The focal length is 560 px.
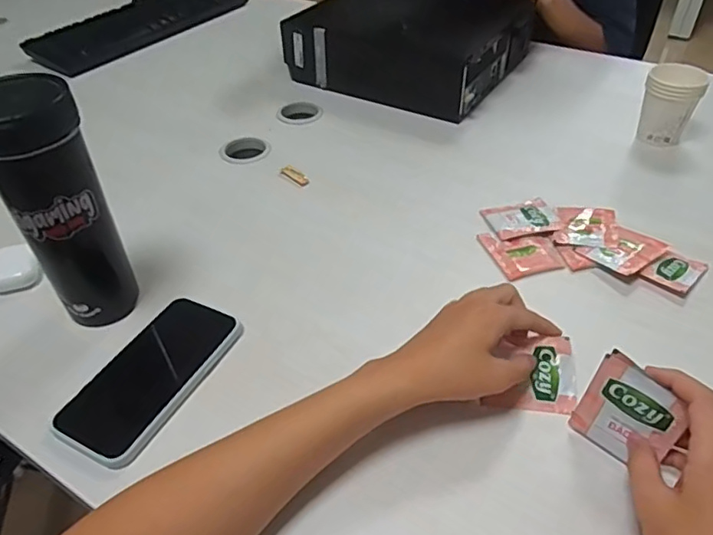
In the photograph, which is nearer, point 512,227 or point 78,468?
point 78,468

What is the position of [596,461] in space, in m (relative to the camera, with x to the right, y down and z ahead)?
(0.180, 0.145, 0.419)

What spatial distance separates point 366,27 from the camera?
0.822 m

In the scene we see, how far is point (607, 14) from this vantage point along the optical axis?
0.986 metres

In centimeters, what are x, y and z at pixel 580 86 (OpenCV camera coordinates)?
(34.8, -28.1, 86.9)

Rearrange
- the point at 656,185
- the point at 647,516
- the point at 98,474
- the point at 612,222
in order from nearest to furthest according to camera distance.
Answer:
1. the point at 647,516
2. the point at 98,474
3. the point at 612,222
4. the point at 656,185

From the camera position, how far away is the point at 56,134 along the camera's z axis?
1.358ft

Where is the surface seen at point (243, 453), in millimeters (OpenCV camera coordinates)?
(-74, 122, 368)

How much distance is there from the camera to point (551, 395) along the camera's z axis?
462 millimetres

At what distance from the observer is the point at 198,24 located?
1.102 meters

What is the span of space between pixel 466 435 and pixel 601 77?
27.34 inches

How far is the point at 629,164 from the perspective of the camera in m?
0.727

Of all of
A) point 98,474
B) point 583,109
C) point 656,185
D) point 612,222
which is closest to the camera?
point 98,474

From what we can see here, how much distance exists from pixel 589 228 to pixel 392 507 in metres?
0.365

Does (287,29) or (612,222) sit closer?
(612,222)

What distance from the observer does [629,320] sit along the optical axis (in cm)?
52.4

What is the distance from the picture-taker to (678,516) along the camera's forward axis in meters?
0.329

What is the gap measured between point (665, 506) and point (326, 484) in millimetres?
222

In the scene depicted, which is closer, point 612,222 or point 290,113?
point 612,222

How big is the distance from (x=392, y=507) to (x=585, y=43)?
910mm

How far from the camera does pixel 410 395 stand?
40.3 cm

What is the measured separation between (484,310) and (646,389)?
12.4 centimetres

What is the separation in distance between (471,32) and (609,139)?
0.774 feet
